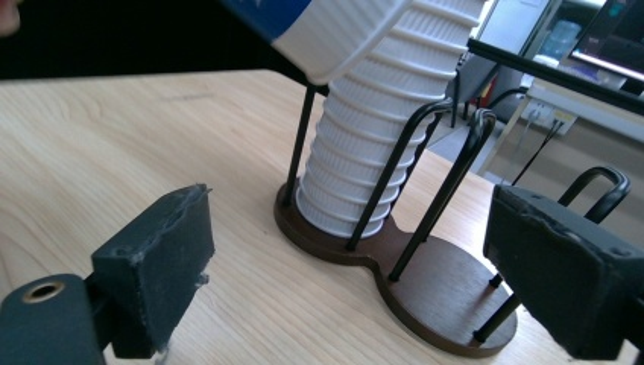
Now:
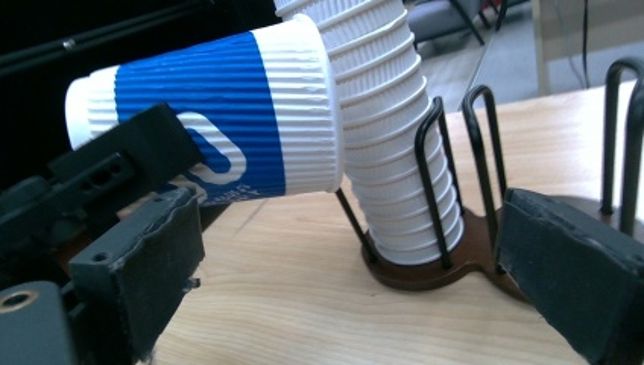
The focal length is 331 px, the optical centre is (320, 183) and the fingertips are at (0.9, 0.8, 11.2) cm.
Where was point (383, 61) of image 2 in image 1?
[449, 17]
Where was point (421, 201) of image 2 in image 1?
[373, 175]
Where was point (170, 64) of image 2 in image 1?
out of view
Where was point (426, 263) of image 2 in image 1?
[332, 235]
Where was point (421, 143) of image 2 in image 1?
[416, 122]
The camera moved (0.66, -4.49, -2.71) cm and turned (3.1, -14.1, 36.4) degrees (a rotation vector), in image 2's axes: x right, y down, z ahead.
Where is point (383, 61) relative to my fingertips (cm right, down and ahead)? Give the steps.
Match in image 1: (449, 17)
Lens distortion: small
Without the rotation = (449, 17) rotated by (-3.1, 14.1, -36.4) degrees = (409, -47)
Shift in y = -47 - 61 = -108 px
Pixels from centre = -47 - 183 = -230 px
Depth = (focal length * move down - pixels from centre * move ahead) / shift = (331 * (-4.49) - (-230) * (-2.71)) / (-108) = (-1486.19 - 623.3) / (-108) = -2109.49 / (-108) = 19.5 cm
Right of the camera = (x - centre x) * depth / focal length = (383 - 320) * 19.5 / 331 = 3.7 cm
Down from the camera = (y - centre y) * depth / focal length = (61 - 183) * 19.5 / 331 = -7.2 cm
Offset = (right, down, depth) - fingertips = (3.7, -7.2, 19.5) - (0.9, 0.8, 11.2) = (2.8, -8.0, 8.3) cm
Between the fingers? no
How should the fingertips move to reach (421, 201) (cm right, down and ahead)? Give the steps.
Match in image 1: (373, 175)
Lens distortion: small
Without the rotation = (373, 175) rotated by (-3.1, 14.1, -36.4) degrees = (445, 134)
Shift in y = 134 - 201 = -67 px
Pixels from centre = 134 - 183 = -49 px
Depth = (focal length * move down - pixels from centre * move ahead) / shift = (331 * (-4.49) - (-49) * (-2.71)) / (-67) = (-1486.19 - 132.79) / (-67) = -1618.98 / (-67) = 24.2 cm
Right of the camera = (x - centre x) * depth / focal length = (421 - 320) * 24.2 / 331 = 7.4 cm
Down from the camera = (y - centre y) * depth / focal length = (201 - 183) * 24.2 / 331 = 1.3 cm
Offset = (right, down, depth) - fingertips = (7.4, 1.3, 24.2) - (0.9, 0.8, 11.2) = (6.5, 0.5, 13.0) cm
Between the fingers? no
